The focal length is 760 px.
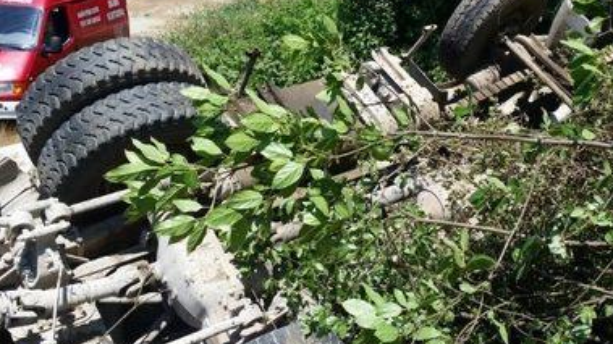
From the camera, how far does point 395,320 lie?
2225mm

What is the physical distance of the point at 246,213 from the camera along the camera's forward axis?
2360 mm

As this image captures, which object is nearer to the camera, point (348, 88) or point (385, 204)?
point (385, 204)

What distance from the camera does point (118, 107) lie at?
4.26 meters

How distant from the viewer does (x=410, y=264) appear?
9.74 ft

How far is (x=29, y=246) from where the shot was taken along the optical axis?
369cm

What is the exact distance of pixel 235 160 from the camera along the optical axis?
243 cm

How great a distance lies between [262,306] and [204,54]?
8.25 metres

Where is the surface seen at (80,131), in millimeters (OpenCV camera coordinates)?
(-1212, -221, 4267)

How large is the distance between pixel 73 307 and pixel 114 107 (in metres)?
1.17

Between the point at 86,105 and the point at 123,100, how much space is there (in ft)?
0.85

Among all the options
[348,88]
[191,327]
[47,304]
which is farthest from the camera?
[348,88]

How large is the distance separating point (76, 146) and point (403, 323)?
8.46 feet

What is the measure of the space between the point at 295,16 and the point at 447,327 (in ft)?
34.5

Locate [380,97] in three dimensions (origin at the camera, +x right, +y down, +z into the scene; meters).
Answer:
(0.50, -0.49, 5.05)

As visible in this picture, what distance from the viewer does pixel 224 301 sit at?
143 inches

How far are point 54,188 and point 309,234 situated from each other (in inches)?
89.6

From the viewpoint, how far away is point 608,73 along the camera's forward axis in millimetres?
2453

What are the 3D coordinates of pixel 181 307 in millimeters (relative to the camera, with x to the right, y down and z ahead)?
(-599, 659, 3837)

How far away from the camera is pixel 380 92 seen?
5.11m

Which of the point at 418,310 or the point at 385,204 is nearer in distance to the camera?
the point at 418,310

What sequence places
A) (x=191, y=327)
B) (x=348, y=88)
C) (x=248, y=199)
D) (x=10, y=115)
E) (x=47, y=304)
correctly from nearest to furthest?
(x=248, y=199) → (x=47, y=304) → (x=191, y=327) → (x=348, y=88) → (x=10, y=115)

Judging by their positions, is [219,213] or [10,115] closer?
[219,213]
